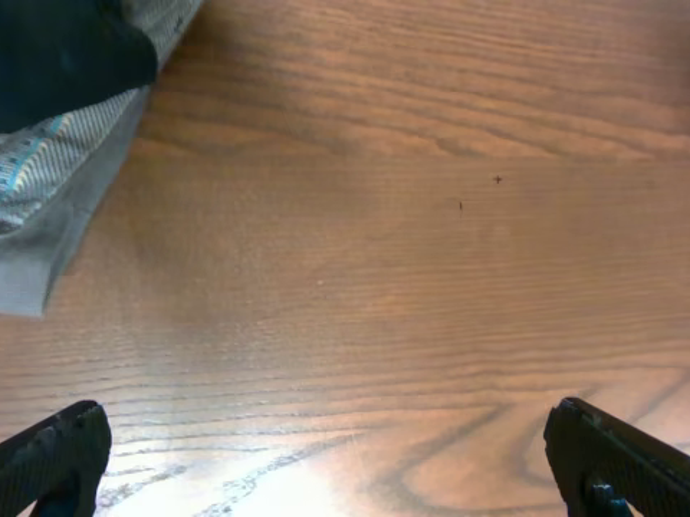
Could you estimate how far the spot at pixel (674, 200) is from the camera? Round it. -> 40 cm
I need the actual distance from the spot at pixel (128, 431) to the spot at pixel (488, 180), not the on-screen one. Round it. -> 29 cm
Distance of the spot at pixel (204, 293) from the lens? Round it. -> 28 cm
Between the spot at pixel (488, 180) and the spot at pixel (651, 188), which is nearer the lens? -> the spot at pixel (488, 180)
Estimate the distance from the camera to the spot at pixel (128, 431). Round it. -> 26 cm
